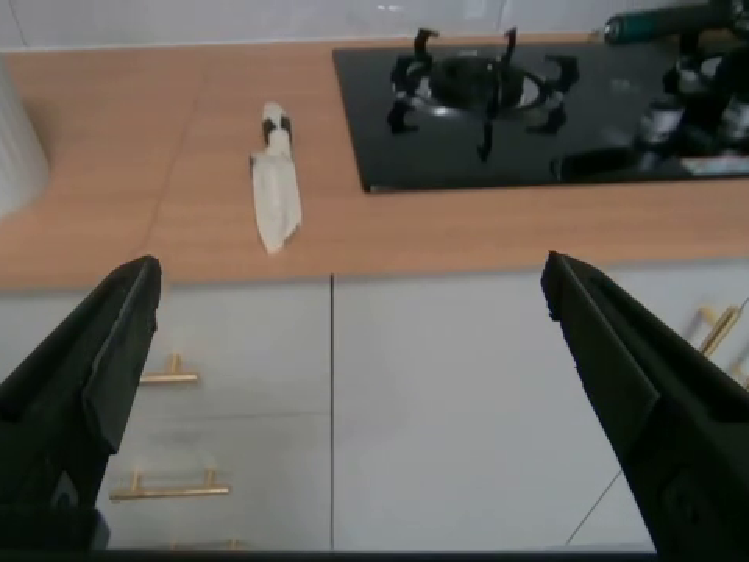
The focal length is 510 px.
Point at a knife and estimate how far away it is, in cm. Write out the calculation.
Location: (275, 177)
Edge pixels: (251, 180), (297, 175)
Span in the image = √((297 - 251)² + (180 - 175)²) = 46 px
Real span ≈ 4.4 cm
Distance = focal length × real span / span in the image = 510 × 4.4 / 46 = 48.8 cm
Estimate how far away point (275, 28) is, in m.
0.84
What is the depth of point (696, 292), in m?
0.47
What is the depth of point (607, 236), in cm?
43.5
